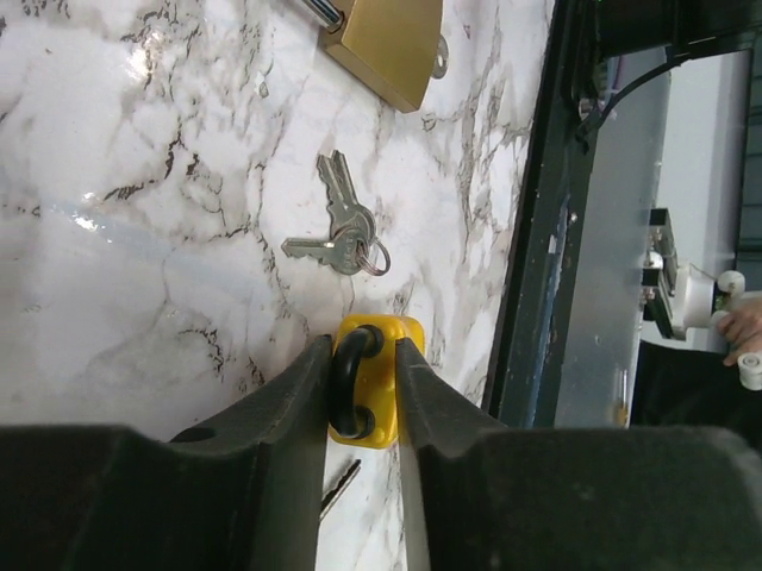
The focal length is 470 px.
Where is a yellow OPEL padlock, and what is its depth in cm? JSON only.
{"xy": [363, 380], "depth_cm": 15.4}
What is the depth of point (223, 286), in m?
0.142
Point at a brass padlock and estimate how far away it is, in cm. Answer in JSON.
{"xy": [385, 41], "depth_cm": 17.3}
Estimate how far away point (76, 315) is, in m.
0.111
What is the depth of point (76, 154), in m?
0.108
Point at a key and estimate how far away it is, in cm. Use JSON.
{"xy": [337, 252], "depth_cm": 17.7}
